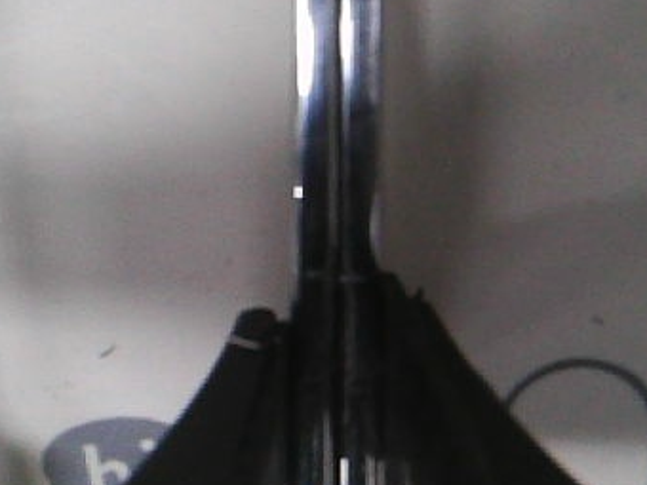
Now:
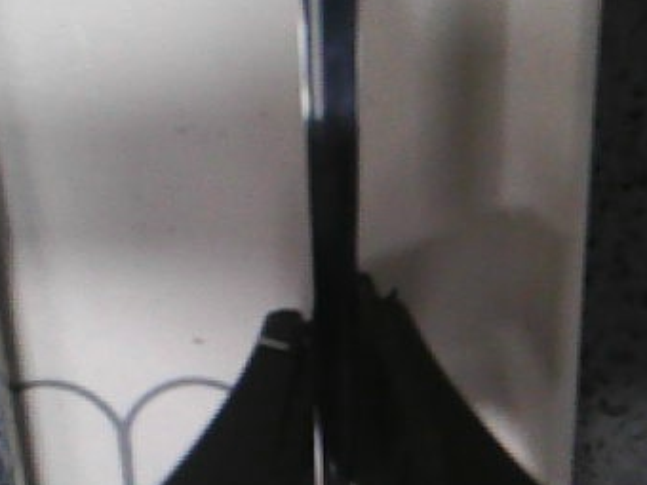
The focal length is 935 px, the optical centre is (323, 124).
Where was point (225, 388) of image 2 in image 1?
[617, 373]
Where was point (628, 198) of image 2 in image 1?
out of view
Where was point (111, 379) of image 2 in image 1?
[497, 358]
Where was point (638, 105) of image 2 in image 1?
out of view
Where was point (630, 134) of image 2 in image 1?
out of view
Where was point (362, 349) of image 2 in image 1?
on the gripper
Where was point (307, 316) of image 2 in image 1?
on the gripper
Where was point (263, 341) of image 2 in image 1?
on the gripper
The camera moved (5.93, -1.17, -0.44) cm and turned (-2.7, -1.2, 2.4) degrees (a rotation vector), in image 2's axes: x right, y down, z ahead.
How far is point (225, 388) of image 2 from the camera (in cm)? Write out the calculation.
Same point in image 1: (617, 373)
Lens distortion: small
Corrected for the turn = (617, 373) rotated by (2.7, 1.2, -2.4) degrees = (645, 315)
Parallax in x = 645 - 225 = 420 px
Pixels from centre = 645 - 323 = 322 px
Depth = (focal length * move right - pixels from centre * move ahead) / parallax = (935 * 5.93 - 322 * (-0.44)) / 420 = (5544.55 - (-141.68)) / 420 = 5686.23 / 420 = 13.5 cm
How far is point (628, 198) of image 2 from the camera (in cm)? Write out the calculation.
Same point in image 1: out of view, so can't triangulate
Depth ~ 12.5 cm
